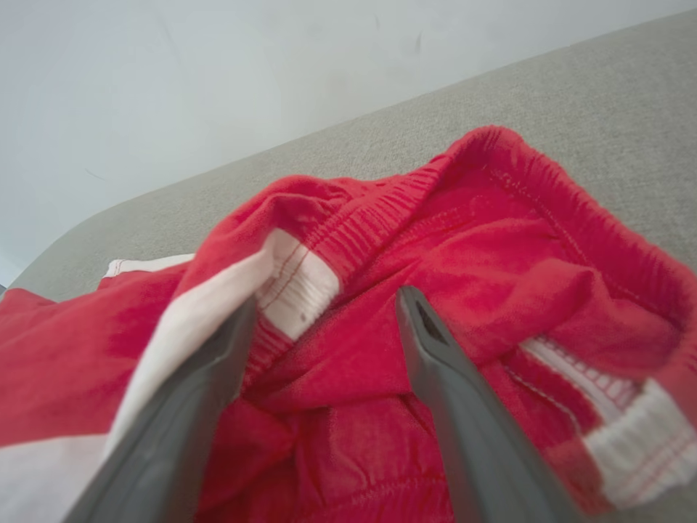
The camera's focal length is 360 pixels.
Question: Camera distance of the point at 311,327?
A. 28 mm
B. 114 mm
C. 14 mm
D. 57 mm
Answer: B.

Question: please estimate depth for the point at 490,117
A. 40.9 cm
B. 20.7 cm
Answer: B.

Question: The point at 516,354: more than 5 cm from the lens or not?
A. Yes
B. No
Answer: A.

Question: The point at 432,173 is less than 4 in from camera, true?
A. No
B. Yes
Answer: A.

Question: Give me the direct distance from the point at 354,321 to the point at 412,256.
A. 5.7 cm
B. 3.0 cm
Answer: B.

